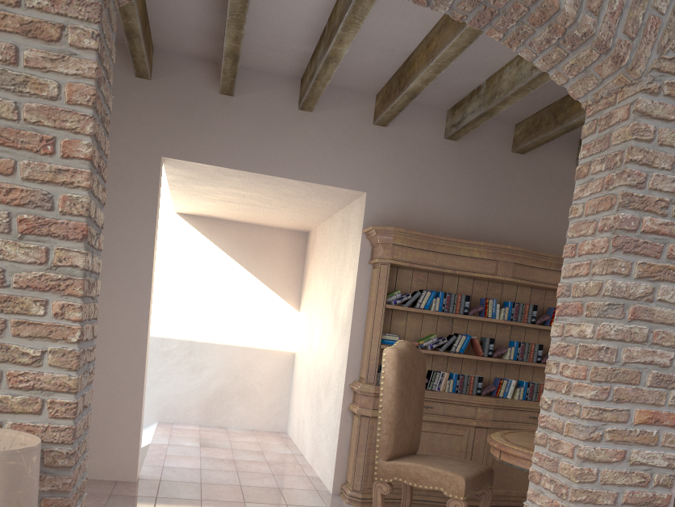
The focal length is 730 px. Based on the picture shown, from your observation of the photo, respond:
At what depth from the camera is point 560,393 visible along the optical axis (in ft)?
9.35

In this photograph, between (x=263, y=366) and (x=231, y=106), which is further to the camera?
(x=263, y=366)

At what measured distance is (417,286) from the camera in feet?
18.1

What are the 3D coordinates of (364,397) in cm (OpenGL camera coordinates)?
(19, -100, -513)

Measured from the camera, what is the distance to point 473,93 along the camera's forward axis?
516cm

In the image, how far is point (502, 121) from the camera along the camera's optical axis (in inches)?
226

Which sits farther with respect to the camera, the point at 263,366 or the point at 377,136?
the point at 263,366

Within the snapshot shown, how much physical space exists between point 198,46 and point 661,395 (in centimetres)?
370

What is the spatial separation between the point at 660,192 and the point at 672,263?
0.85 feet

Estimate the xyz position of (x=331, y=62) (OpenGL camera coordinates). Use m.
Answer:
(-0.02, 1.02, -4.47)

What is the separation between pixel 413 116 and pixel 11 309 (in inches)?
151

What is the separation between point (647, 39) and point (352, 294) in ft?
10.3

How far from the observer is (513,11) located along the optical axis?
282cm

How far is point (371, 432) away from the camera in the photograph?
5.09m

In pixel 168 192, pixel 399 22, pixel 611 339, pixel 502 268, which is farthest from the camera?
pixel 168 192

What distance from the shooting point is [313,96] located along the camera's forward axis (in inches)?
202

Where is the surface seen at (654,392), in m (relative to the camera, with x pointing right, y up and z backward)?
(1.20, -0.51, -2.67)

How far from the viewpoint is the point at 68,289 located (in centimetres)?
232

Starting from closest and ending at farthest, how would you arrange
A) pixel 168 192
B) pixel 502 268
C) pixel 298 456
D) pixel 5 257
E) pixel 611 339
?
1. pixel 5 257
2. pixel 611 339
3. pixel 502 268
4. pixel 298 456
5. pixel 168 192

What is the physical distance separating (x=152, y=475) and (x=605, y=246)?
12.8 feet

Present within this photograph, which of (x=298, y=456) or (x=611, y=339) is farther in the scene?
(x=298, y=456)

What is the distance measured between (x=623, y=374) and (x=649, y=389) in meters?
0.13

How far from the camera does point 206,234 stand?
8.20m
